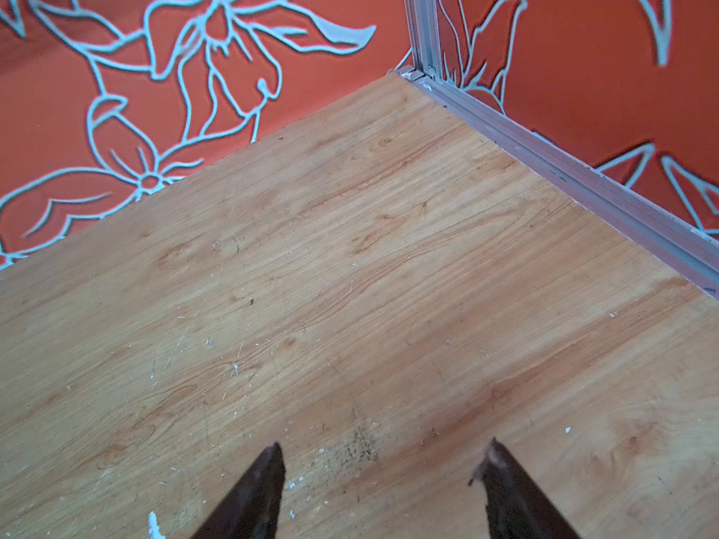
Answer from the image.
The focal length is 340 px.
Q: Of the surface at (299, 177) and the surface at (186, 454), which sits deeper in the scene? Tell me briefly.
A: The surface at (299, 177) lies farther out.
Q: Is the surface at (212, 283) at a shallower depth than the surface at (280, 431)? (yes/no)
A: No
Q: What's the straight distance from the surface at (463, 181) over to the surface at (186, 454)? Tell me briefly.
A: Straight line: 311mm.
